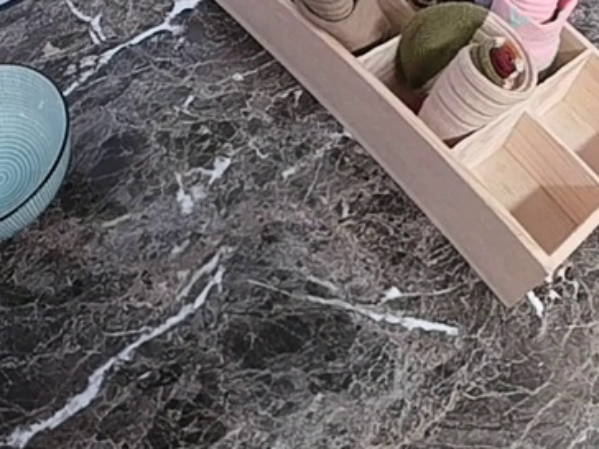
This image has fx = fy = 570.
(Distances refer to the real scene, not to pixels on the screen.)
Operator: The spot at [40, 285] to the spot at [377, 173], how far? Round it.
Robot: 8 inches
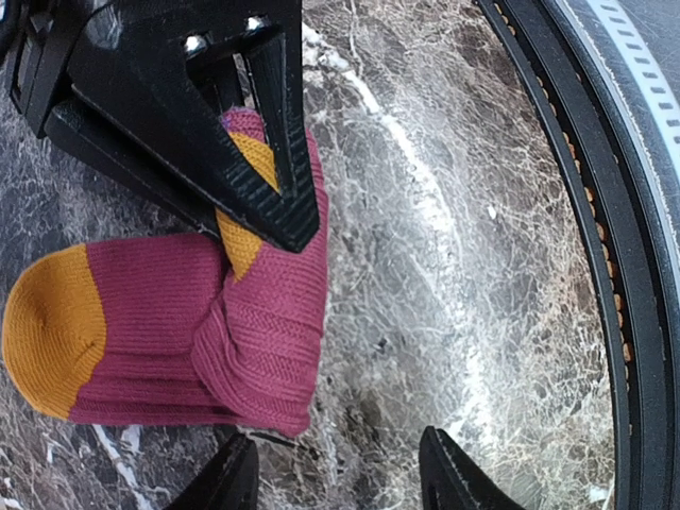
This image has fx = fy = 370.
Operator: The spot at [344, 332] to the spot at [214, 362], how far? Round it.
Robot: 2 inches
